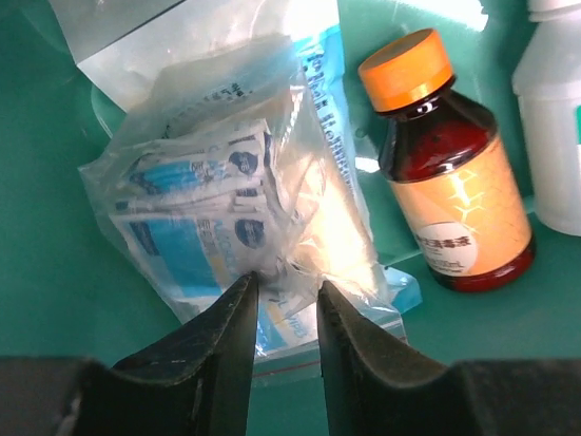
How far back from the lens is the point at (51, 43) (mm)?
About 142 mm.
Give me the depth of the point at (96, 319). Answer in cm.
It's roughly 13.8 cm from the lens.
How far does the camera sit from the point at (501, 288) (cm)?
Estimated at 16.7 cm.
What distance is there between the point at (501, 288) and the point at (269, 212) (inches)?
My estimate is 4.1 in.
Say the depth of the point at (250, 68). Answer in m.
Looks like 0.140 m.
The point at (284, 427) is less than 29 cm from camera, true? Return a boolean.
True
